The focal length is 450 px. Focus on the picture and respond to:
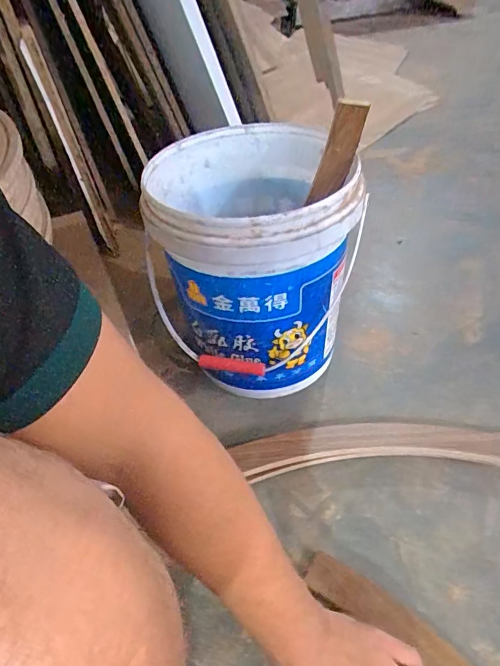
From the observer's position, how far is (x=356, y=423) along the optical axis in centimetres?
67.2

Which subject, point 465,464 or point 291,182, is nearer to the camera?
point 465,464

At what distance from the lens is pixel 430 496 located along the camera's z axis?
59.6 centimetres

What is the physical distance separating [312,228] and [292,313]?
5.27 inches

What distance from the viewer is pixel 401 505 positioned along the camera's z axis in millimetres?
592

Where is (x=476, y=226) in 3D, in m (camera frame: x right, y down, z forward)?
(0.540, -0.253, 1.076)

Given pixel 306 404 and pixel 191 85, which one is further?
pixel 191 85

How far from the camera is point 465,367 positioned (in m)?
0.780

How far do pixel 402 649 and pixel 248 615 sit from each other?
0.177 meters

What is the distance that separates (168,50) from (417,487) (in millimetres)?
929

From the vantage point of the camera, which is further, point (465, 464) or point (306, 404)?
point (306, 404)

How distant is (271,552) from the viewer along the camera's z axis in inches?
13.52

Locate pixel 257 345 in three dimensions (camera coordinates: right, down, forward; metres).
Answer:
(0.010, 0.020, 0.657)

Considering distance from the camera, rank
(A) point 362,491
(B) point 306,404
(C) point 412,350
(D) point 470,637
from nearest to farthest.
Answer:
(D) point 470,637 < (A) point 362,491 < (B) point 306,404 < (C) point 412,350

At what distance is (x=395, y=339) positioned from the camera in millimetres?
849

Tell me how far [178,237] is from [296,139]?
27.3cm

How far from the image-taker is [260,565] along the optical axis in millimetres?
337

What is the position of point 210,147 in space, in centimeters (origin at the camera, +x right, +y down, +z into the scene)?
(-6.0, -28.5, 70.7)

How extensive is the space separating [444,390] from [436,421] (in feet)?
0.262

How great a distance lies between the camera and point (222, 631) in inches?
19.32

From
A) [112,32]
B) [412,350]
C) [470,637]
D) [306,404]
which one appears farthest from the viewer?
[112,32]

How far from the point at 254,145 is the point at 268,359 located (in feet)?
1.105

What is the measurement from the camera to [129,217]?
1.133m
